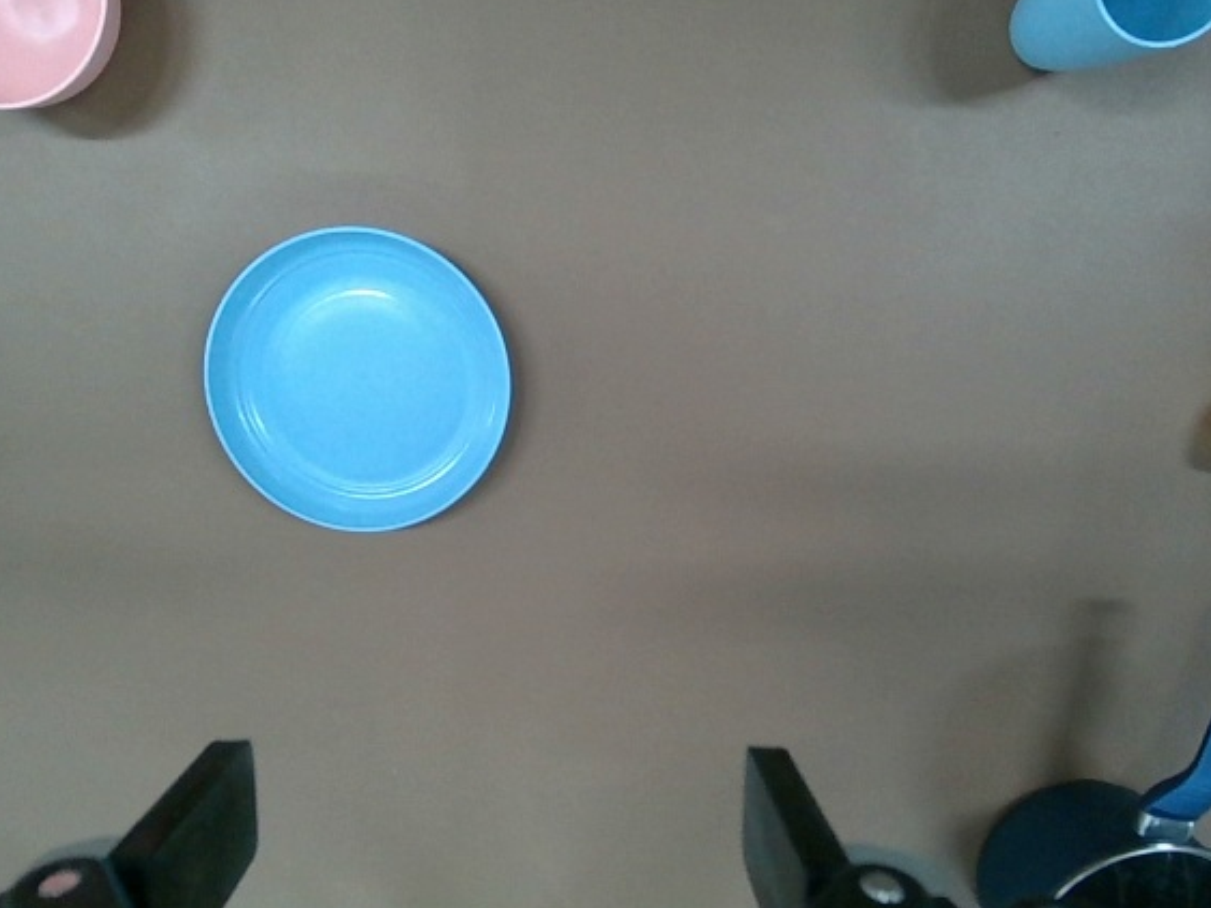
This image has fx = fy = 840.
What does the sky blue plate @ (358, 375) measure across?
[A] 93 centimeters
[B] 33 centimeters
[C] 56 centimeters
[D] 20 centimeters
D
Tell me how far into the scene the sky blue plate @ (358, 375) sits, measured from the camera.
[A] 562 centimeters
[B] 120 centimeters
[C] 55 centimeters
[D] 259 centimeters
C
